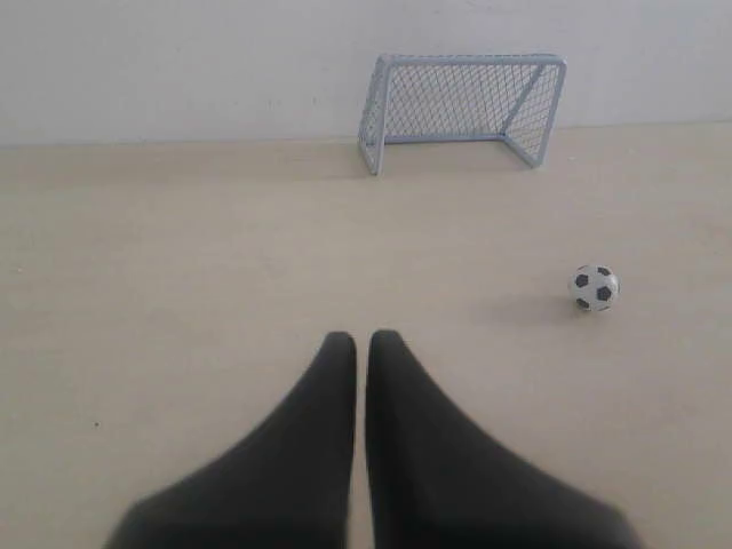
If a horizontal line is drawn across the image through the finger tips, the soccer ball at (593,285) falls above it.
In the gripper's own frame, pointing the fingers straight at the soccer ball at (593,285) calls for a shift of 6.7 inches right and 4.0 inches down.
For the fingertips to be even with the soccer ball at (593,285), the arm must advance 11.3 inches.
